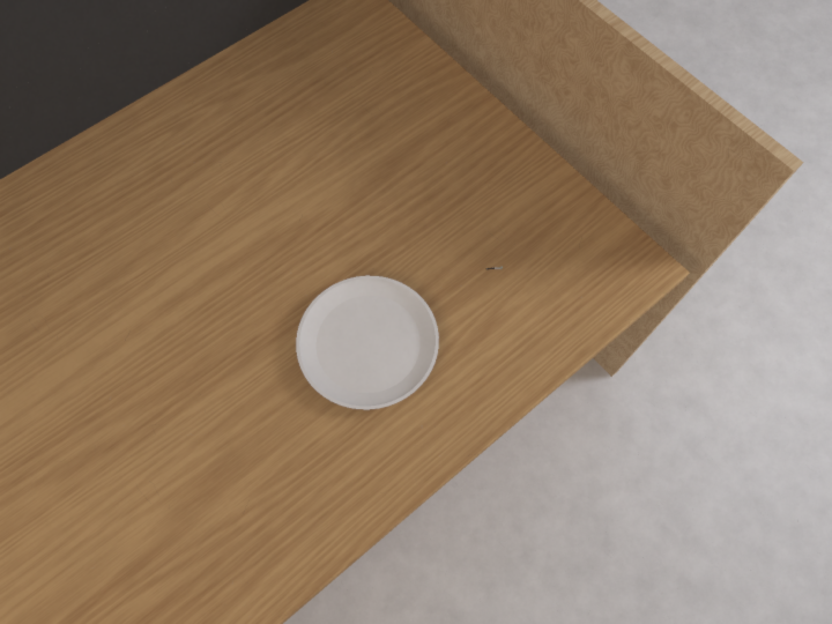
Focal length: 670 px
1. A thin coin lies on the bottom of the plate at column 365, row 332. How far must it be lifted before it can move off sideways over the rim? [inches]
About 0.5 inches
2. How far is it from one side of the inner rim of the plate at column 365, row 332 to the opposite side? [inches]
About 7.8 inches
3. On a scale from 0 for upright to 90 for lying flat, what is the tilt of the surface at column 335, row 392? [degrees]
About 63 deg
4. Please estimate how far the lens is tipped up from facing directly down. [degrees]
About 23 deg
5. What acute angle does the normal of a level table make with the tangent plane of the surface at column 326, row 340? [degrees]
About 90 deg
